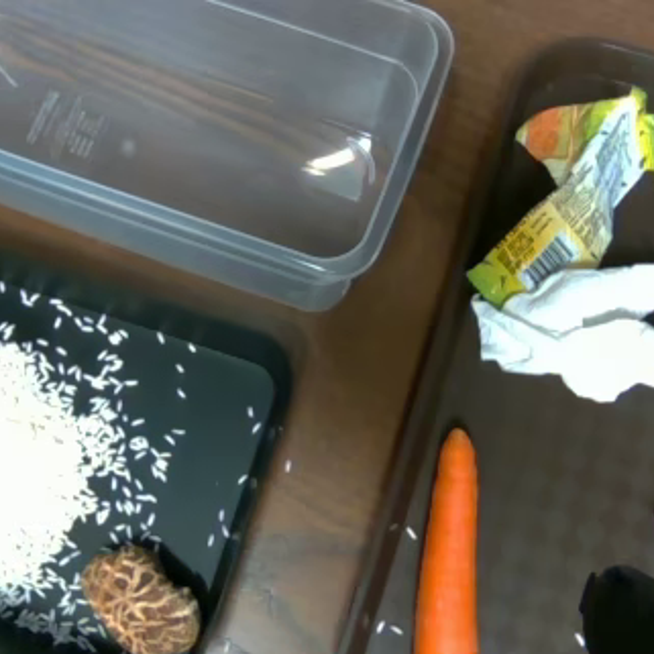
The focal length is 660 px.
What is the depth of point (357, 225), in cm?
37.0
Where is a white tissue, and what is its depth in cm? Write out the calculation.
Pixel: (569, 333)
Edges: (602, 270), (629, 385)
Size in the image = √((629 − 602)² + (385 − 270)²) = 118 px
True size ≈ 5.9 cm
Depth = focal length × true size / size in the image = 660 × 5.9 / 118 = 33.0 cm
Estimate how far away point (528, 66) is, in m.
0.388
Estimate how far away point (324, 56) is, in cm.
33.4
